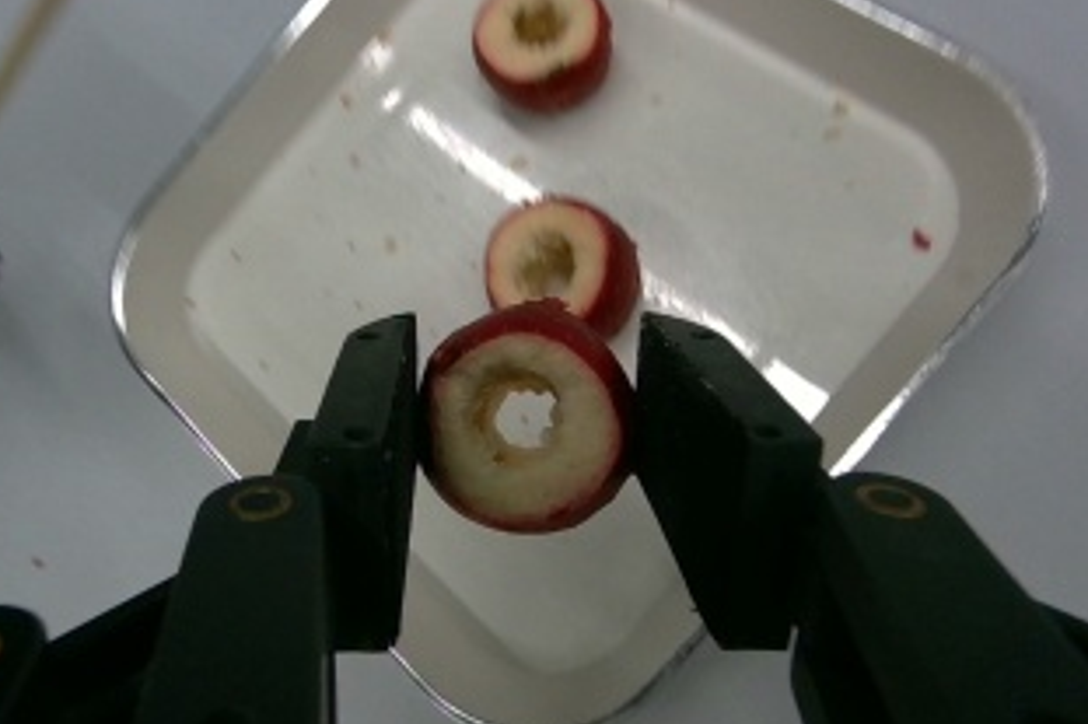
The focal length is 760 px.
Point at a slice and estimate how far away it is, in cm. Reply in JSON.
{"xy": [530, 487], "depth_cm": 8.2}
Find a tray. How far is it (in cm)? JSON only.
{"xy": [806, 155], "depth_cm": 15.4}
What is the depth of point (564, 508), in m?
0.08
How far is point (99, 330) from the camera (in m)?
0.20
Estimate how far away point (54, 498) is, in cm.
19.2
